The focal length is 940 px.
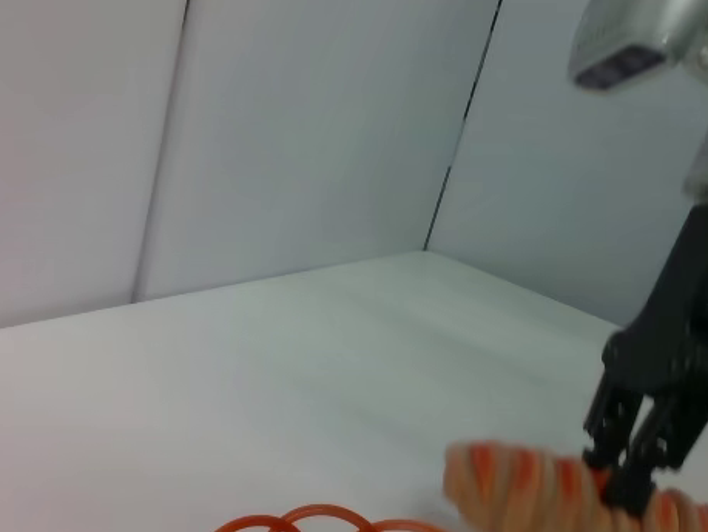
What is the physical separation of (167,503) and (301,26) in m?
0.348

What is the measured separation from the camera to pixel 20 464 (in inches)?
15.57

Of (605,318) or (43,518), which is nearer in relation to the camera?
(43,518)

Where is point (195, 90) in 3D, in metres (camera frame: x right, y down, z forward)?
(-0.095, -0.105, 0.569)

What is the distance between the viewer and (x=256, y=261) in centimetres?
68.2

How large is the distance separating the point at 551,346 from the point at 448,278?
13.9 cm

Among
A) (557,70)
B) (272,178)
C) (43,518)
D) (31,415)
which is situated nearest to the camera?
(43,518)

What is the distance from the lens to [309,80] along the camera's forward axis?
655mm

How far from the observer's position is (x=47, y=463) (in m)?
0.401

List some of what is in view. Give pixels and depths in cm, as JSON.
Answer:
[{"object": "loaf", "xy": [600, 521], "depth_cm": 37.5}]

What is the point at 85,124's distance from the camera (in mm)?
513

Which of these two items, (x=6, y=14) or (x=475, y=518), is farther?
(x=6, y=14)

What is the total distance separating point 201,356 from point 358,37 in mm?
274

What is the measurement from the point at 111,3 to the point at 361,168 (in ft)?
0.951

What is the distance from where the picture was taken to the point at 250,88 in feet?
1.996

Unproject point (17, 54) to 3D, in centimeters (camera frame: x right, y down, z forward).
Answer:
(-16.2, -10.2, 46.6)

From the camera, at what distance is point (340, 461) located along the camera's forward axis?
46.0 cm

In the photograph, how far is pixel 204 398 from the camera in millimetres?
491
